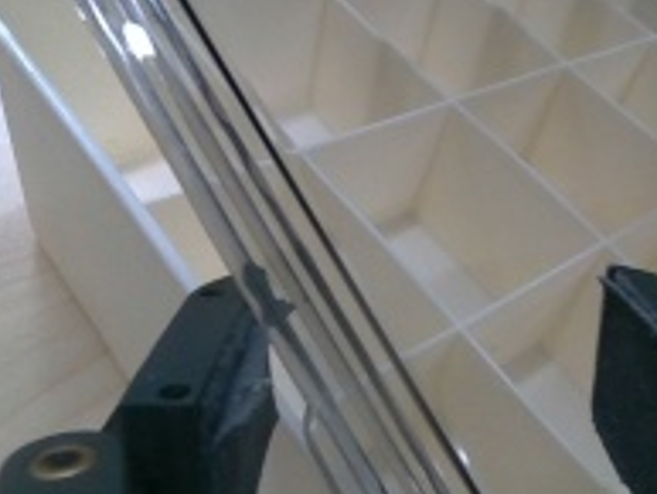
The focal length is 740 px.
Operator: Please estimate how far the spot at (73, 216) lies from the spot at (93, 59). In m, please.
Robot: Best guess: 0.059 m.
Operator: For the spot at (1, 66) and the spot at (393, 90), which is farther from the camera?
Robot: The more distant is the spot at (393, 90).
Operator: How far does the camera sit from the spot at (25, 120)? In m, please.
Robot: Estimated at 0.173 m.
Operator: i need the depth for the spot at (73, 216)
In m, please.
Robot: Estimated at 0.172 m.
